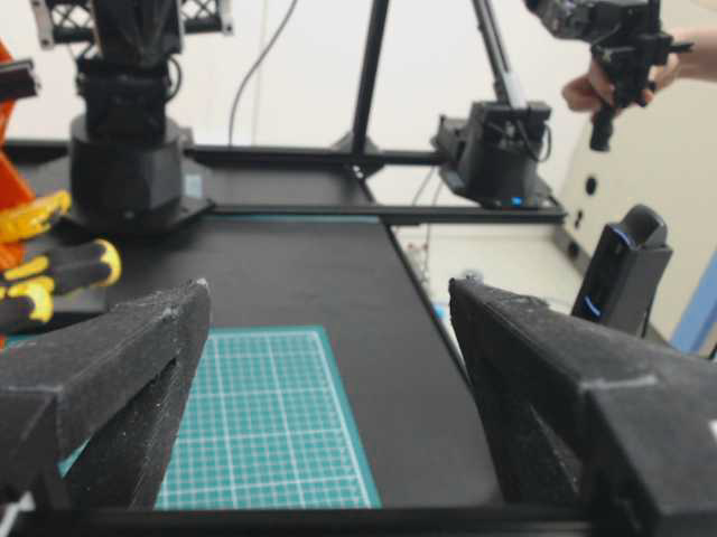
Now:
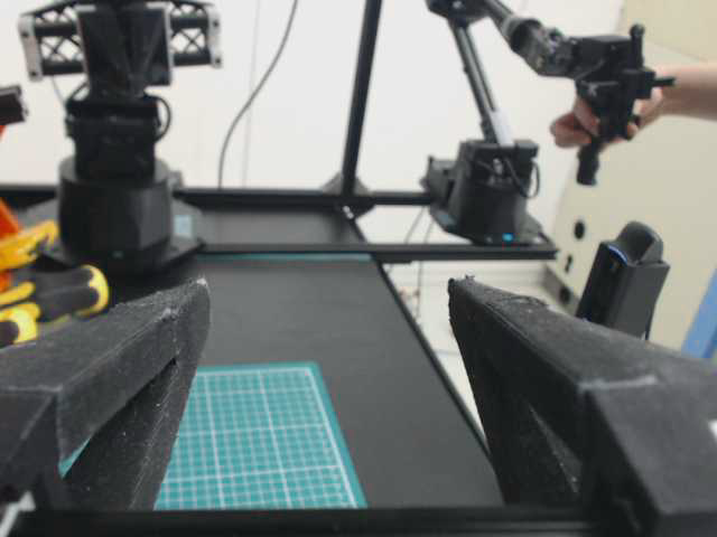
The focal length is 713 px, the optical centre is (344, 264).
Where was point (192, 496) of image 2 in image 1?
[201, 456]
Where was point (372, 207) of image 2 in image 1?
[382, 166]
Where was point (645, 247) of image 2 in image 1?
[650, 232]
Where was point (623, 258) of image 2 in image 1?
[627, 242]
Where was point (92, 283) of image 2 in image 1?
[104, 258]
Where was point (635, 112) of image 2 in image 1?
[651, 78]
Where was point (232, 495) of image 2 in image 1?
[240, 456]
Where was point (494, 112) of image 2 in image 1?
[508, 73]
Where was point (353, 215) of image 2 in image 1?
[363, 174]
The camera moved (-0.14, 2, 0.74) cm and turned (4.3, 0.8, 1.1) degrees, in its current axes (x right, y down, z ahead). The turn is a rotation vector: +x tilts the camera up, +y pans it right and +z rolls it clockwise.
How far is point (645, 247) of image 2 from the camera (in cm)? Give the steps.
In image 1: (650, 232)
Lens distortion: small
Without the rotation = (650, 232) rotated by (-4.3, -0.8, -1.1) degrees = (638, 280)
Shift in y = 280 - 247 = 33 px
Pixels from centre = 280 - 264 = 16 px
Depth = (focal length * move down - pixels from centre * move ahead) / shift = (713 * 2 - 16 * 0.74) / 33 = (1426 - 11.84) / 33 = 1414.16 / 33 = 42.9 cm
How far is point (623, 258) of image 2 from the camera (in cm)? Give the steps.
In image 1: (627, 242)
Lens distortion: small
Without the rotation = (627, 242) rotated by (-4.3, -0.8, -1.1) degrees = (616, 290)
Shift in y = 290 - 258 = 32 px
Pixels from centre = 290 - 264 = 26 px
Depth = (focal length * move down - pixels from centre * move ahead) / shift = (713 * 2 - 26 * 0.74) / 32 = (1426 - 19.24) / 32 = 1406.76 / 32 = 44.0 cm
